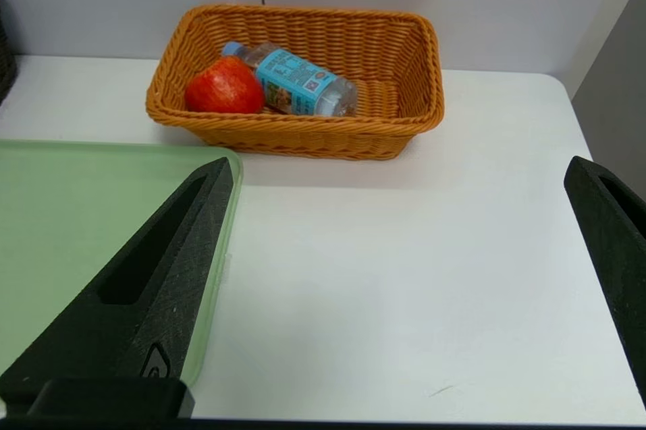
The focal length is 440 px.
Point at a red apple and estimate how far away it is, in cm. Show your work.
Position in the image: (223, 87)
Endpoints: (187, 84), (260, 84)
Span in pixels = 260 − 187 = 73 px
Real span ≈ 7.2 cm
Distance = focal length × real span / span in pixels = 440 × 7.2 / 73 = 43.4 cm
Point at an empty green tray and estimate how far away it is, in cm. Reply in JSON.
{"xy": [5, 249], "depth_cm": 41.9}
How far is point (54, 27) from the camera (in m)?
0.557
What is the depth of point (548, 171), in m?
0.502
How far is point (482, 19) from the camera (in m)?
0.540
